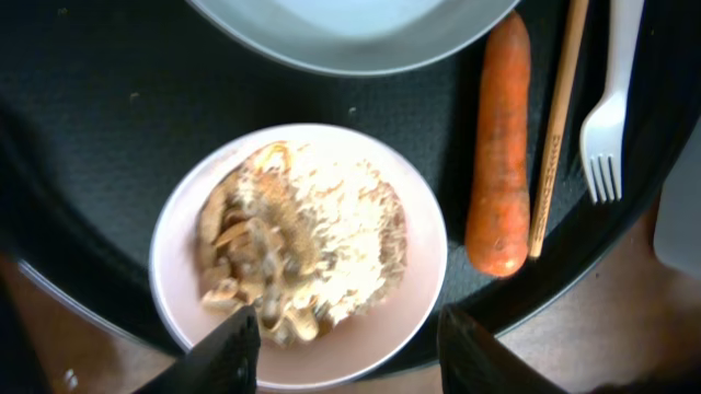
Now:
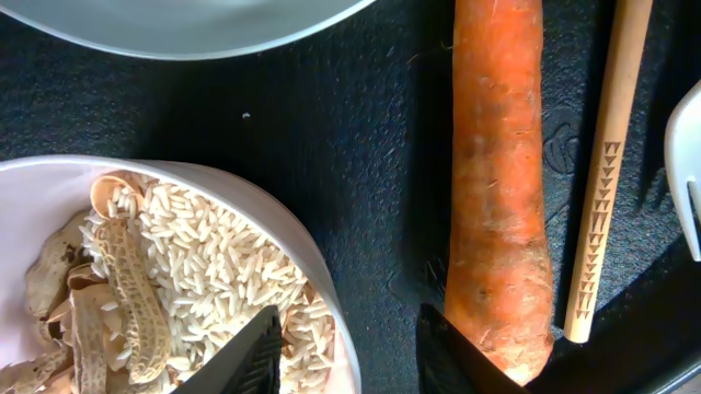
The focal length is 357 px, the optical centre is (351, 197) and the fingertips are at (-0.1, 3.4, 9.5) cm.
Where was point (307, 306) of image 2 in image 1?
[394, 230]
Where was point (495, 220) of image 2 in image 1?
[505, 174]
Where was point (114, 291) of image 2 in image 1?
[273, 221]
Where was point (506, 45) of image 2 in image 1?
[514, 81]
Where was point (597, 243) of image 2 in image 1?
[547, 193]
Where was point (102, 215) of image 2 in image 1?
[256, 171]
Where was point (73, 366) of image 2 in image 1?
[243, 271]
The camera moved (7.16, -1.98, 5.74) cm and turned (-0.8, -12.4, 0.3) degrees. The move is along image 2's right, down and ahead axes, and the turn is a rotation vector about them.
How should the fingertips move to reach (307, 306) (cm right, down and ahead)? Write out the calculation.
Match in image 1: (394, 230)
Lens distortion: small
Corrected for the turn = (394, 230) rotated by (0.8, 12.4, -0.3) degrees = (476, 226)
Shift in x = 476 - 307 = 169 px
Pixels from centre = 476 - 351 = 125 px
Depth = (focal length × move right - pixels from centre × move ahead) / shift = (357 × 7.16 - 125 × 5.74) / 169 = (2556.12 - 717.5) / 169 = 1838.62 / 169 = 10.9 cm
Right of the camera = (x - centre x) × depth / focal length = (307 - 351) × 10.9 / 357 = -1.3 cm
Down from the camera = (y - centre y) × depth / focal length = (306 - 197) × 10.9 / 357 = 3.3 cm
From the fingertips = (right, down, depth) - fingertips = (-1.3, 3.3, 10.9) - (-0.1, 3.4, 9.5) = (-1.2, -0.1, 1.4) cm
If I closed now, would that point be between the fingertips? maybe
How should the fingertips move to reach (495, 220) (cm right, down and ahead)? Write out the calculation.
Match in image 1: (505, 174)
Lens distortion: small
Corrected for the turn = (505, 174) rotated by (0.8, 12.4, -0.3) degrees = (608, 164)
Shift in x = 608 - 495 = 113 px
Pixels from centre = 608 - 351 = 257 px
Depth = (focal length × move right - pixels from centre × move ahead) / shift = (357 × 7.16 - 257 × 5.74) / 113 = (2556.12 - 1475.18) / 113 = 1080.94 / 113 = 9.6 cm
Right of the camera = (x - centre x) × depth / focal length = (495 - 351) × 9.6 / 357 = 3.9 cm
Down from the camera = (y - centre y) × depth / focal length = (220 - 197) × 9.6 / 357 = 0.6 cm
From the fingertips = (right, down, depth) - fingertips = (3.9, 0.6, 9.6) - (-0.1, 3.4, 9.5) = (4.0, -2.8, 0.1) cm
If I closed now, would that point be between the fingertips? no
